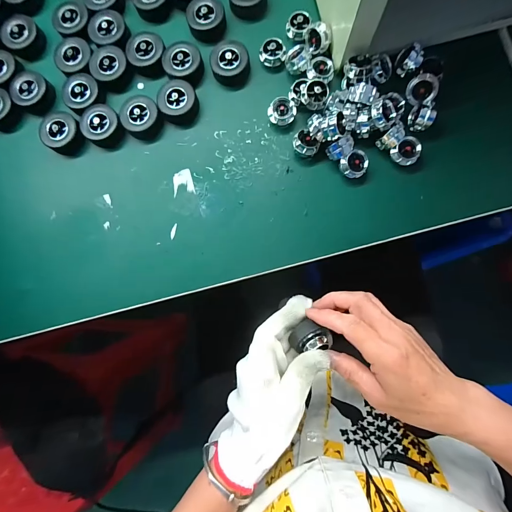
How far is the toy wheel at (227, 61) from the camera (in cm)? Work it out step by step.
Edges: (230, 41), (230, 87)
Real span ≈ 4.7 cm
Span in pixels = 87 − 41 = 46 px
Focal length ≈ 300 px
Distance = focal length × real span / span in pixels = 300 × 4.7 / 46 = 30.7 cm
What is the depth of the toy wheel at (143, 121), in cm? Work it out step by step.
Edges: (140, 95), (140, 140)
Real span ≈ 4.4 cm
Span in pixels = 140 − 95 = 45 px
Distance = focal length × real span / span in pixels = 300 × 4.4 / 45 = 29.3 cm
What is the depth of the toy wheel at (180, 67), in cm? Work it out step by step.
Edges: (192, 44), (192, 85)
Real span ≈ 4.2 cm
Span in pixels = 85 − 44 = 41 px
Distance = focal length × real span / span in pixels = 300 × 4.2 / 41 = 30.7 cm
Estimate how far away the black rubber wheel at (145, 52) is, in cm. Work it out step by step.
Edges: (145, 32), (145, 76)
Real span ≈ 4.5 cm
Span in pixels = 76 − 32 = 44 px
Distance = focal length × real span / span in pixels = 300 × 4.5 / 44 = 30.7 cm
